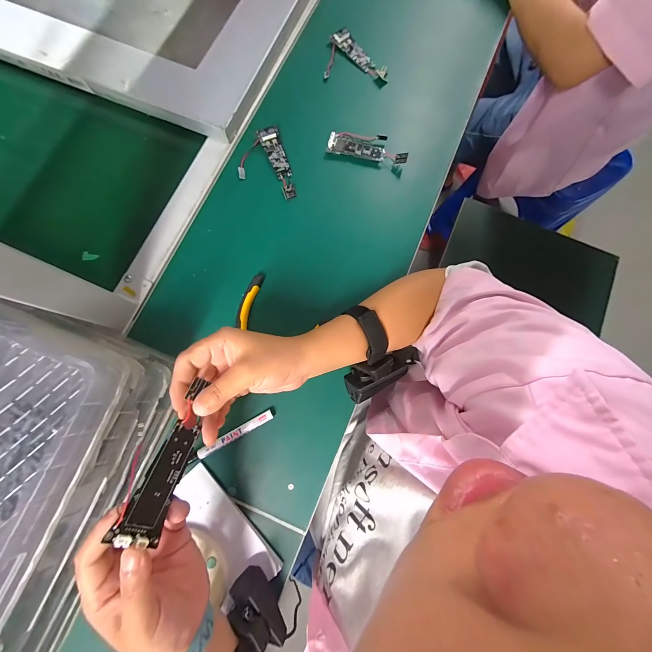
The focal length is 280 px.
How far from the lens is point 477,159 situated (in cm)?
77.0

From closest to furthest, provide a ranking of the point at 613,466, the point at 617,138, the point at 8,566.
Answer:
the point at 613,466, the point at 8,566, the point at 617,138

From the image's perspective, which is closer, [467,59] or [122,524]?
[122,524]

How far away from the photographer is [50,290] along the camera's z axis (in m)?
0.253

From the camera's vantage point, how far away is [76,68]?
409 millimetres

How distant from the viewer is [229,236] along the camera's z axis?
39.2cm

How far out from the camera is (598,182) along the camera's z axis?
76.6 centimetres

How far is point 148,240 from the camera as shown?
0.383 metres

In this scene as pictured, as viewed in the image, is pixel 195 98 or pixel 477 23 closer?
pixel 195 98

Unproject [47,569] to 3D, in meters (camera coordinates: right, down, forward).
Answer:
(-0.249, 0.218, 0.253)

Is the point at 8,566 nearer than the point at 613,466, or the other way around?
the point at 613,466

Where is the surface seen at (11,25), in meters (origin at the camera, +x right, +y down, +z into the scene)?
(-0.453, -0.433, 0.408)

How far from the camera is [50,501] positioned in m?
0.223

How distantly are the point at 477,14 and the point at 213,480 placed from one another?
31.79 inches

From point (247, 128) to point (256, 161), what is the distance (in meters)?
0.053

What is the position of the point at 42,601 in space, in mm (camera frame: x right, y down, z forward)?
(-248, 241, 247)

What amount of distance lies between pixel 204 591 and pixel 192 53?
2.147ft

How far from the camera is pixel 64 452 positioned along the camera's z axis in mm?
221

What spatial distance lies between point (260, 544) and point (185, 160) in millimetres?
526

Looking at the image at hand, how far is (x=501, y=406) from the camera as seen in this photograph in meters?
0.180

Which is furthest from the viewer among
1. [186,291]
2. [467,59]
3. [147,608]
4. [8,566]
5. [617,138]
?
[617,138]

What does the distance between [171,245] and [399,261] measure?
330mm

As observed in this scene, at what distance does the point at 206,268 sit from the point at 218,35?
0.358 m
